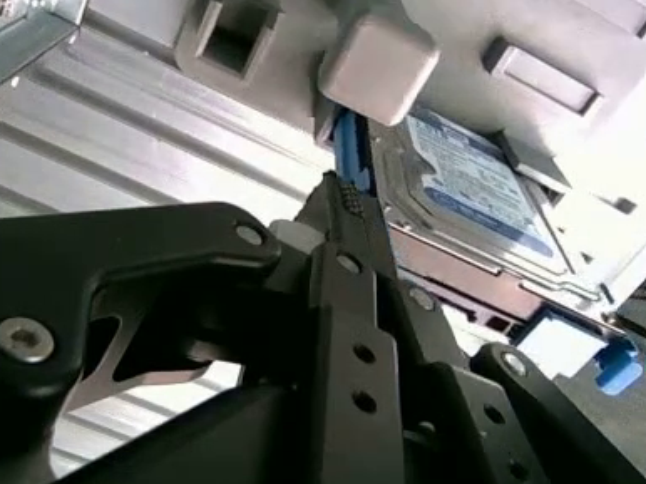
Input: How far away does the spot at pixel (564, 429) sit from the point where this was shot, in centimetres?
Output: 10.4 cm
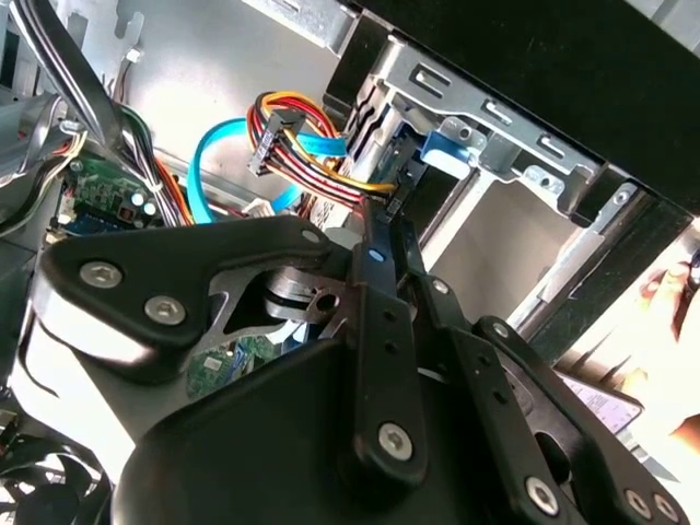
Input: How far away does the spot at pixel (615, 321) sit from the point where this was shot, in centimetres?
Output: 39.0 cm
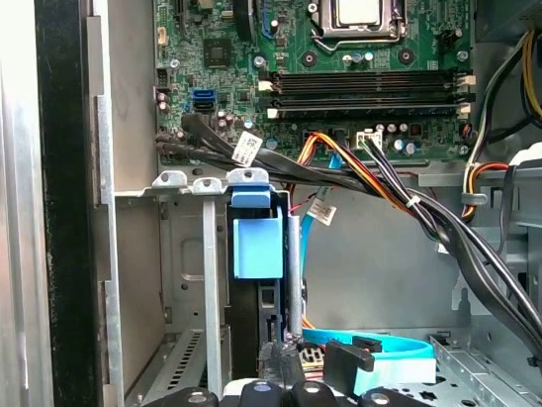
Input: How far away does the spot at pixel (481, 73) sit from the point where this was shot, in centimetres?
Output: 31.7 cm
